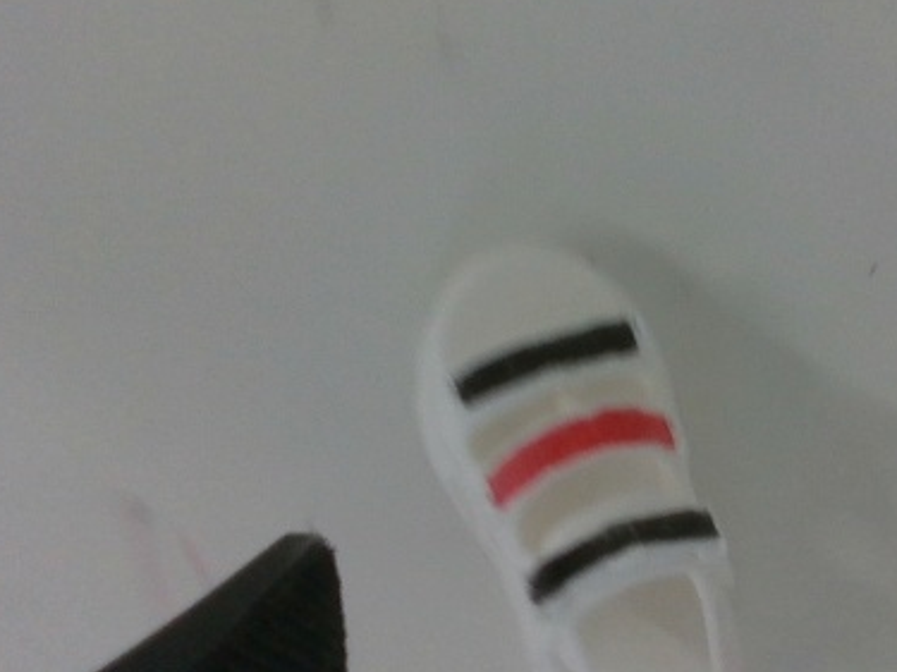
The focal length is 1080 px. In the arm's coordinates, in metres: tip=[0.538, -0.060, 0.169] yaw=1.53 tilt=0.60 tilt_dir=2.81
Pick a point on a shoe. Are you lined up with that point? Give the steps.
Shoe: pixel (575, 477)
Going straight down, the gripper lands at: (546, 597)
Gap right in the picture ≈ 0.006 m
Gap up in the picture ≈ 0.023 m
Picture right, in the arm's axes = (cos(yaw), sin(yaw)) = (cos(1.53), sin(1.53)) = (0.041, 0.999)
Picture up, in the arm's axes = (-sin(yaw), cos(yaw)) = (-0.999, 0.041)
Move = gap right × picture right + gap up × picture up = 0.006 × (0.041, 0.999) + 0.023 × (-0.999, 0.041) = (-0.023, 0.007) m
Target = tip + move = (0.538, -0.060) + (-0.023, 0.007) = (0.515, -0.053) m
Length of the move = √((-0.023)² + 0.007²) = 0.024 m
Lined up (within 0.02 m)? 0.024 ≥ 0.02, so no
